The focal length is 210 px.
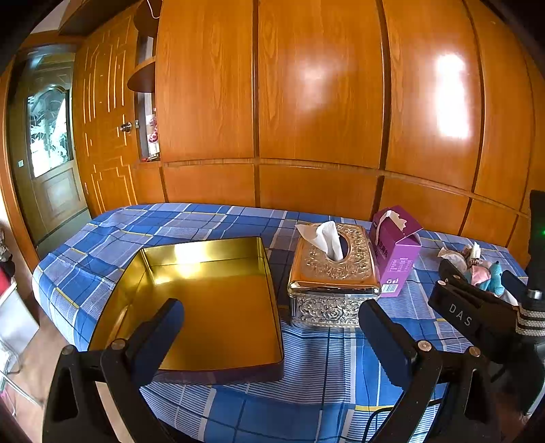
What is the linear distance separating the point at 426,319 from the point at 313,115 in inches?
22.00

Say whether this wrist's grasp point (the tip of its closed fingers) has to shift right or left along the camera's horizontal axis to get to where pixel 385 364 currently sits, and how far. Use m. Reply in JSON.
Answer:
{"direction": "right", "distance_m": 0.053}

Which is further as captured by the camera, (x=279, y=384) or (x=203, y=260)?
(x=203, y=260)

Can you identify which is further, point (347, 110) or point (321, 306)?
point (347, 110)

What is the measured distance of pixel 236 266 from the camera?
0.422 m

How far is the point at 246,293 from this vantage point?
0.359 m

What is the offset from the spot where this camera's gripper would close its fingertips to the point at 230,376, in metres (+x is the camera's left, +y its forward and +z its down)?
(0.044, 0.061, 0.117)

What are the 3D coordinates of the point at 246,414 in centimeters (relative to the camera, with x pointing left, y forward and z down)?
(2.9, 17.5, 20.2)

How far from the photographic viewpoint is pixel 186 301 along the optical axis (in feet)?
1.113

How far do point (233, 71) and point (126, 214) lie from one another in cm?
64.0

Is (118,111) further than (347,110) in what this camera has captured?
Yes

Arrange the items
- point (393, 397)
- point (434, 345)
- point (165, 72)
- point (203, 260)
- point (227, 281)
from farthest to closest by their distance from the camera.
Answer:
point (165, 72), point (203, 260), point (227, 281), point (434, 345), point (393, 397)

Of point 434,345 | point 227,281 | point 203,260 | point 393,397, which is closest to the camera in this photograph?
point 393,397

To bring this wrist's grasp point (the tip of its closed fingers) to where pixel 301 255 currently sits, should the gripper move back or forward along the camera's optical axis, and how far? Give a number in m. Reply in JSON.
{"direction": "forward", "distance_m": 0.157}

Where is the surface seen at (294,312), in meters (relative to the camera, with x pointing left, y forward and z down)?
(-0.031, 0.268, 0.100)

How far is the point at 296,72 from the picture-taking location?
444 mm

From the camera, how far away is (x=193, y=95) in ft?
1.733

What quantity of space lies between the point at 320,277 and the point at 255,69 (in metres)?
0.585

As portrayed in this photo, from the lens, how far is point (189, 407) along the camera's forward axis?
0.179 m

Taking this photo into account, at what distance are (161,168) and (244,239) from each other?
1.738 feet

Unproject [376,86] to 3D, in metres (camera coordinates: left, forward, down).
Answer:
(-0.292, 0.410, -0.418)

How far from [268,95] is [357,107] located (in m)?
0.251

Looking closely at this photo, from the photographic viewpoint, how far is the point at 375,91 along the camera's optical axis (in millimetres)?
419

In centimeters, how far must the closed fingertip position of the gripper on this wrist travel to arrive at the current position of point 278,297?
22.6

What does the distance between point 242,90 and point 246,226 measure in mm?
408

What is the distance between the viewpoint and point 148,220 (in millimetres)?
616

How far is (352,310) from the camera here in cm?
24.0
